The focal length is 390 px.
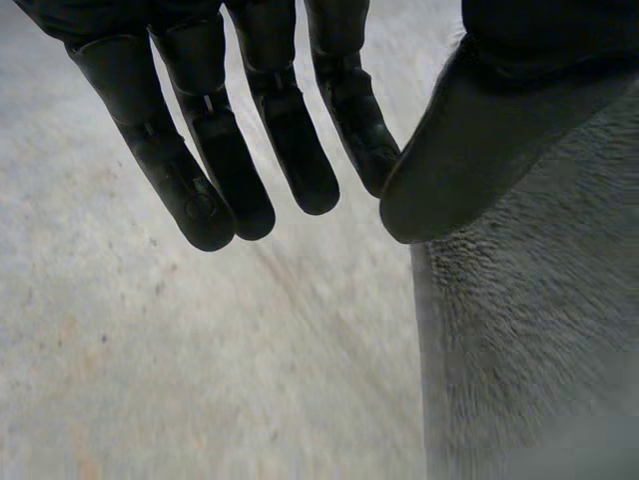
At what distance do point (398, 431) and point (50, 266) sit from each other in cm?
58.4

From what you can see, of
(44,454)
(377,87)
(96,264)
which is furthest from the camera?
(377,87)

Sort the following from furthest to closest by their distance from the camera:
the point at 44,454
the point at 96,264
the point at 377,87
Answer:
1. the point at 377,87
2. the point at 96,264
3. the point at 44,454

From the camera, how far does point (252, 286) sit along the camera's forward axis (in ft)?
2.031

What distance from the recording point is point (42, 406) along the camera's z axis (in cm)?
52.1

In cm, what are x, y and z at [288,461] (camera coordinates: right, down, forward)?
(-4.2, 28.4, 50.7)

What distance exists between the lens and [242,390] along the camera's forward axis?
545mm

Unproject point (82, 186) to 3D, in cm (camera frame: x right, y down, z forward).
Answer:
(-42.2, -10.1, 69.0)

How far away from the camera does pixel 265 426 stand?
0.525m

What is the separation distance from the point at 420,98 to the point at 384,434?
26.41 inches

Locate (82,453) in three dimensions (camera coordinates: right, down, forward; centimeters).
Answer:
(-30.6, 27.0, 49.9)

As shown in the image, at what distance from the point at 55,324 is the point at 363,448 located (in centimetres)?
47.7

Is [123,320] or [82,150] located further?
[82,150]

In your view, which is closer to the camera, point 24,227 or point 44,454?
point 44,454

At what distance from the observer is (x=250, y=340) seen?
578mm

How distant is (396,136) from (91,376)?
672 mm

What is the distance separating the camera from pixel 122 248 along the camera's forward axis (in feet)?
2.088

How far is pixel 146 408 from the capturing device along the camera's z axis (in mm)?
527

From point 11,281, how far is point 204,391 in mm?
354

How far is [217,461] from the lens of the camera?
0.502 m

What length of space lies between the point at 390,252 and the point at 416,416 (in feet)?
0.839

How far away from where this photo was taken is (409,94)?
0.854m

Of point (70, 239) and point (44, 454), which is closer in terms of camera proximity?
point (44, 454)
